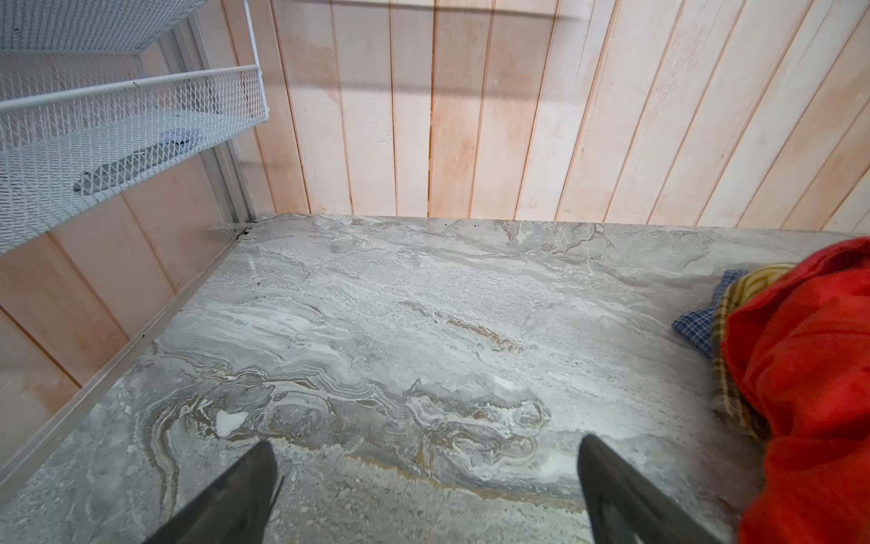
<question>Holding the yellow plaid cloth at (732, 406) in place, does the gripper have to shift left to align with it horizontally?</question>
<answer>no</answer>
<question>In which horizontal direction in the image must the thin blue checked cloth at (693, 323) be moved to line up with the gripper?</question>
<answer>left</answer>
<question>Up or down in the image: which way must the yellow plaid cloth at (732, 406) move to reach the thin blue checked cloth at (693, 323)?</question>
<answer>up</answer>
